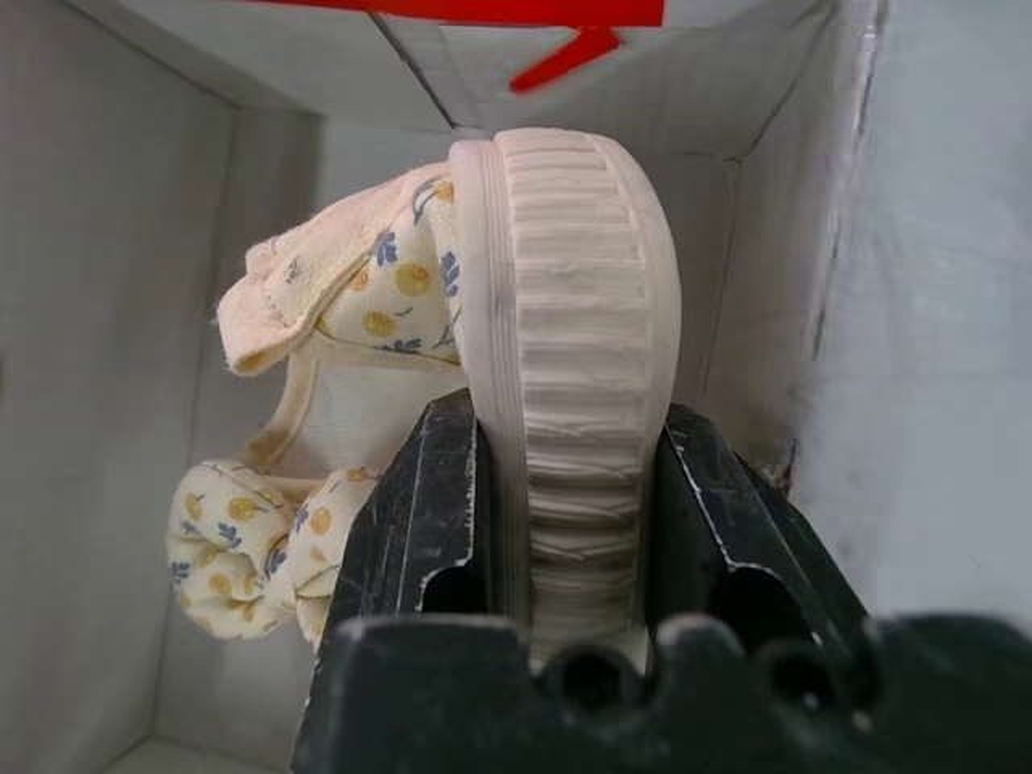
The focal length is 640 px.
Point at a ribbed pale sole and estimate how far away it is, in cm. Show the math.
Location: (571, 291)
Endpoints: (472, 397), (670, 388)
Span in the image = √((670 − 472)² + (397 − 388)²) = 198 px
Real span ≈ 2.3 cm
Depth = focal length × real span / span in the image = 640 × 2.3 / 198 = 7.4 cm
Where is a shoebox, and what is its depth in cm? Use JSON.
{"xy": [134, 104], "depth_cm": 17.0}
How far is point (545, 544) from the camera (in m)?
0.078
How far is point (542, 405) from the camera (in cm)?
7.4
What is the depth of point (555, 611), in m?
0.082
